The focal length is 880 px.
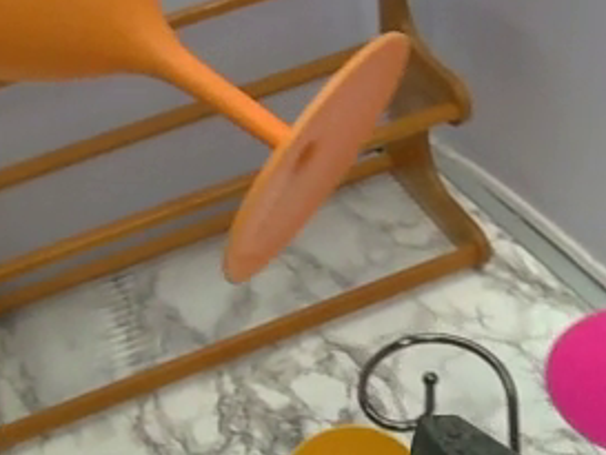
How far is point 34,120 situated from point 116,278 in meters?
0.182

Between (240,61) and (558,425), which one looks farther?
(240,61)

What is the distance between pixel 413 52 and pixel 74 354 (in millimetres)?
419

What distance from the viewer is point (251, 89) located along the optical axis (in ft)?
2.721

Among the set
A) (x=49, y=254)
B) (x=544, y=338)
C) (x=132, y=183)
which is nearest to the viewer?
(x=49, y=254)

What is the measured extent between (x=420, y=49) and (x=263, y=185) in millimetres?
628

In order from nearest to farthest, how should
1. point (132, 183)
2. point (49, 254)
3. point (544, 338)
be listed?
point (49, 254) → point (544, 338) → point (132, 183)

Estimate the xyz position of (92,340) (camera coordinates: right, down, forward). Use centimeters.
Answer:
(-20.3, 10.9, 82.2)

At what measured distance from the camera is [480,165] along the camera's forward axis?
3.141 feet

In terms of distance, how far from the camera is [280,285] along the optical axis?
854mm

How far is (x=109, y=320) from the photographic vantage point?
841 mm

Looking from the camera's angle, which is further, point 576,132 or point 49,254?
point 576,132

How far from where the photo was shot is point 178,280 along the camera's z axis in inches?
34.35

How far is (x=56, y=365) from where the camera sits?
31.64 inches

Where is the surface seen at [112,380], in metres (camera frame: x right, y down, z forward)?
(-0.175, 0.140, 0.782)

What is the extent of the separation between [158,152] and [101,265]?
13.1 centimetres

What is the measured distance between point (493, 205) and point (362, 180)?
0.455 ft

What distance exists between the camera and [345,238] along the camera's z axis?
89.5cm

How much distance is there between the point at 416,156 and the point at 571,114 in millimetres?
163

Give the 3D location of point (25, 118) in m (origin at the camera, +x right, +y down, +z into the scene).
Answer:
(-0.252, -0.098, 0.790)

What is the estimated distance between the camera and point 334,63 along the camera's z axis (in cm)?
85.4

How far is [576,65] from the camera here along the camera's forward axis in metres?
0.768
